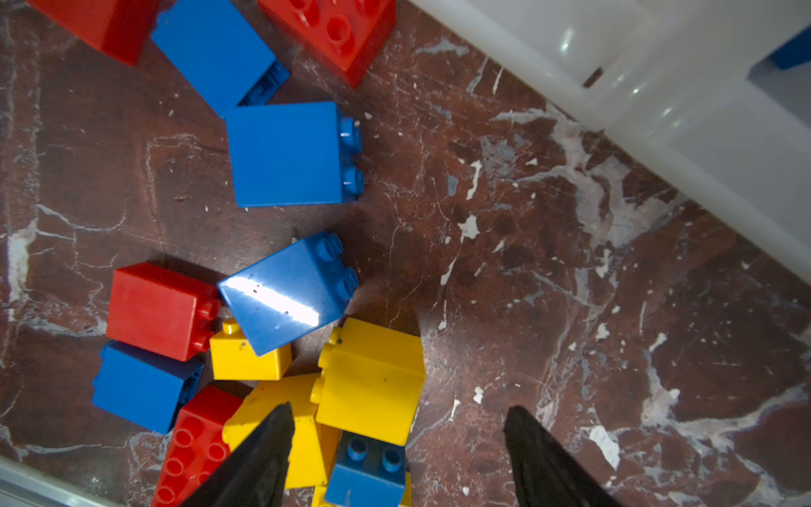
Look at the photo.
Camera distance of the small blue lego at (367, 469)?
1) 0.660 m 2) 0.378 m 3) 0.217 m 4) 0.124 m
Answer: 4
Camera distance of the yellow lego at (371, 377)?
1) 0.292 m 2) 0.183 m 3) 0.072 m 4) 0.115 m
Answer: 4
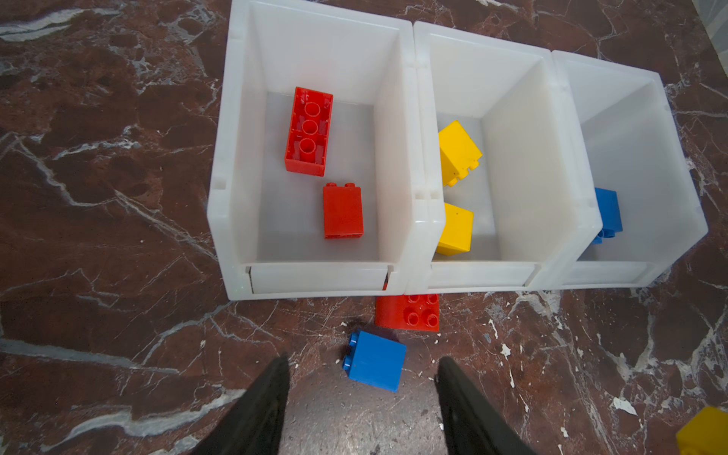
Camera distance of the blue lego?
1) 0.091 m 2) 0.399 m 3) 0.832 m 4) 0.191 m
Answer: 4
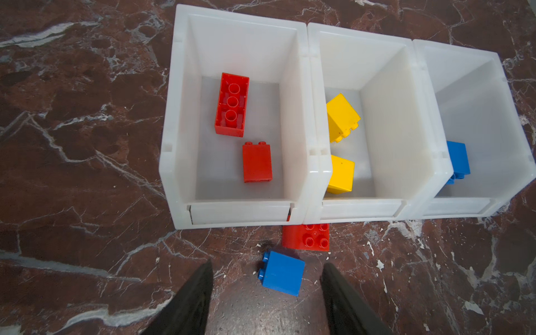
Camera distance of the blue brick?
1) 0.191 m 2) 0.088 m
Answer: 1
